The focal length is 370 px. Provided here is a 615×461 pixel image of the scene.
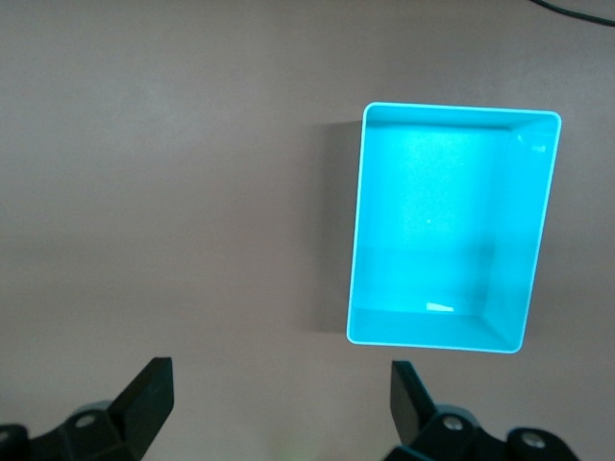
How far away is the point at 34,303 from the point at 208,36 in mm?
532

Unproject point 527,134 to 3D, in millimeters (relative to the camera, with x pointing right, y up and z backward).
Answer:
(297, 133, -504)

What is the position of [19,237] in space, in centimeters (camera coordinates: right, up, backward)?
(-48.1, -0.9, -61.0)

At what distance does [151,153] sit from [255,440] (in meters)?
0.530

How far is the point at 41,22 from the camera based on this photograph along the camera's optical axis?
542 millimetres

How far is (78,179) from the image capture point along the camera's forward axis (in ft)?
1.927

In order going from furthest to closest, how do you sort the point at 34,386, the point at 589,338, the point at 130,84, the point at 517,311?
the point at 34,386, the point at 589,338, the point at 130,84, the point at 517,311

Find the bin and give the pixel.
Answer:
(360, 230)

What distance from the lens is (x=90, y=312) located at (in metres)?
0.632

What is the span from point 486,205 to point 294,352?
0.391 metres

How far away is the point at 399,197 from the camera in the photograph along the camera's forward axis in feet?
1.876

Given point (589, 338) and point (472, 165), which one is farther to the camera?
point (589, 338)

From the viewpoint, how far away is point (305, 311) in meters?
0.615

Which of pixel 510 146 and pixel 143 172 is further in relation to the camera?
pixel 143 172

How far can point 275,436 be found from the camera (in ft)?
2.182

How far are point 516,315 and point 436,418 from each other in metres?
0.492

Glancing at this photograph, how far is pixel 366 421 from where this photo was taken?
65.1 centimetres

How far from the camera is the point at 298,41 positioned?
53.4 cm
